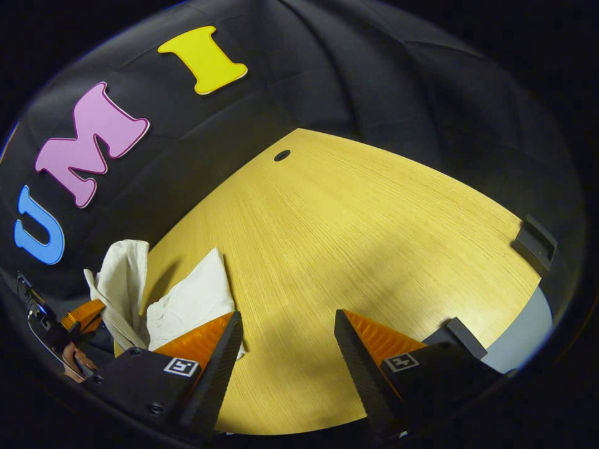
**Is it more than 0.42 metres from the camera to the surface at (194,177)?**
Yes

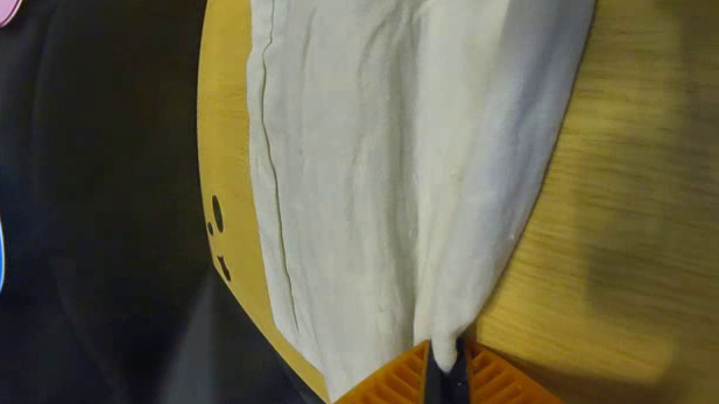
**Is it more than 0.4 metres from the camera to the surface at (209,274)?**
Yes

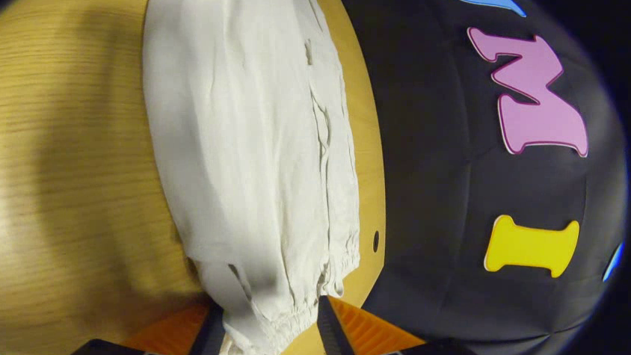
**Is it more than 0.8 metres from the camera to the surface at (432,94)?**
No

